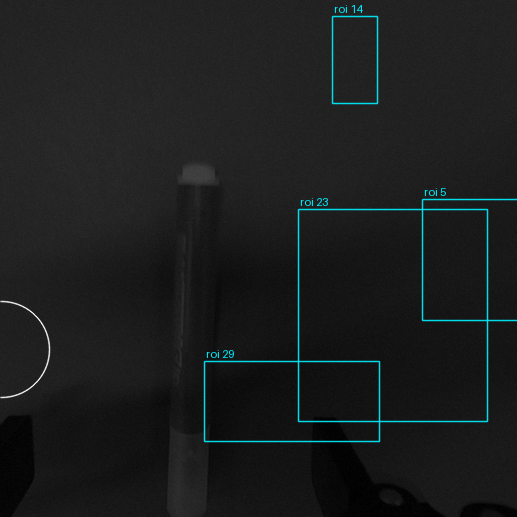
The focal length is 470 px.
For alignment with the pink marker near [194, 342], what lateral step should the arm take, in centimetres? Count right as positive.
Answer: +0.7
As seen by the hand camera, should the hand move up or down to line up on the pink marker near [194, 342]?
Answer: up
